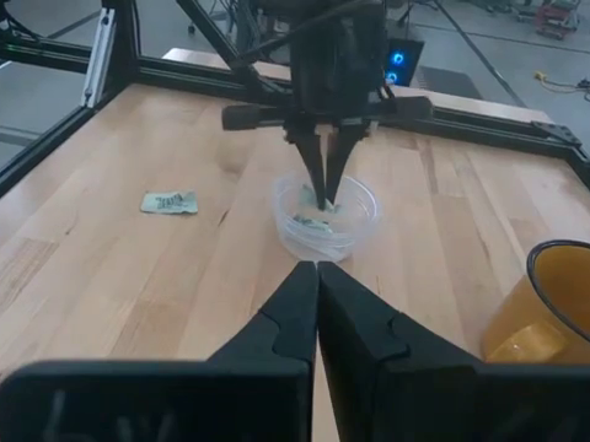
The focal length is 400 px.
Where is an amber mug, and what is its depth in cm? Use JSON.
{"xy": [584, 311], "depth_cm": 32.1}
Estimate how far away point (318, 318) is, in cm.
8.8
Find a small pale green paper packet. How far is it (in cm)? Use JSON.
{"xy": [171, 203], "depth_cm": 43.4}
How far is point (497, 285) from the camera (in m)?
0.40
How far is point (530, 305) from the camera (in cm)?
27.3
